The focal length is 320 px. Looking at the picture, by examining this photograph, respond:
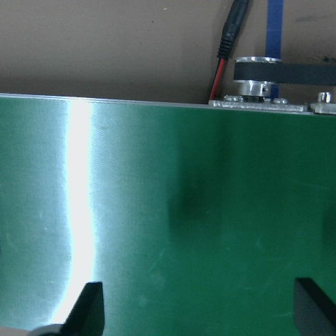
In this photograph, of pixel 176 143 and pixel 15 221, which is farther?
pixel 15 221

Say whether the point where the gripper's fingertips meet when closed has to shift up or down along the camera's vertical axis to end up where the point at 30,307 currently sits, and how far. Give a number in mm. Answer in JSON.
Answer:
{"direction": "down", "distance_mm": 31}

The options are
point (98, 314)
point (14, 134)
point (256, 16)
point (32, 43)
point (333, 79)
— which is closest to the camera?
point (98, 314)

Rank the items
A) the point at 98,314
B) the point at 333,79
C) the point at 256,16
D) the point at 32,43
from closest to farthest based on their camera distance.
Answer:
the point at 98,314, the point at 333,79, the point at 256,16, the point at 32,43

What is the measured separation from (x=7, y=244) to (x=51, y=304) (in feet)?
0.15

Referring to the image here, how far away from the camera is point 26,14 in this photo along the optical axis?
234 millimetres

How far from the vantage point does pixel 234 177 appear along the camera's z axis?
17.1 cm

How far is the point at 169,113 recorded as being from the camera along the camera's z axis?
0.17 meters

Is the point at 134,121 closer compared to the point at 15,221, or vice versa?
the point at 134,121

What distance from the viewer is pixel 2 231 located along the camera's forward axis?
0.665 feet

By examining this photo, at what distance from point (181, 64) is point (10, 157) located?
12.6 cm

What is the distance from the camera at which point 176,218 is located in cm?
18.2

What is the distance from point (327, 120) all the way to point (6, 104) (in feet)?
0.56

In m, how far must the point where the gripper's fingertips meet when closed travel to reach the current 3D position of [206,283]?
0.03

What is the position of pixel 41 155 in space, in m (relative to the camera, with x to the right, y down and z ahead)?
(-0.072, -0.007, 0.186)

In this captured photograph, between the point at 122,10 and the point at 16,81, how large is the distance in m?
0.10

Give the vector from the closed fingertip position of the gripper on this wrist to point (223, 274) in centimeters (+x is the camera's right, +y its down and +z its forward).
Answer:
(1.8, 0.2, 2.5)

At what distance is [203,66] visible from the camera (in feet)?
0.73

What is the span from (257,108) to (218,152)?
0.03 m

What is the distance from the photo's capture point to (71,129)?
7.05 inches

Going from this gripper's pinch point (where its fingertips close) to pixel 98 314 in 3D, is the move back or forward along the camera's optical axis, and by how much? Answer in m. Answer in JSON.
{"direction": "back", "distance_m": 0.028}

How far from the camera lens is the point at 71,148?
18.2cm

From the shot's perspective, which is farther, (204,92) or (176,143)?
(204,92)

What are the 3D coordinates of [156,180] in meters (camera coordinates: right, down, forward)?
(-0.006, 0.007, 0.178)

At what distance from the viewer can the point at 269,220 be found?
0.568 feet

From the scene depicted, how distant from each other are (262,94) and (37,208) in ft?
0.48

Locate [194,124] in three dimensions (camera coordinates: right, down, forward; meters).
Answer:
(0.014, -0.022, 0.168)
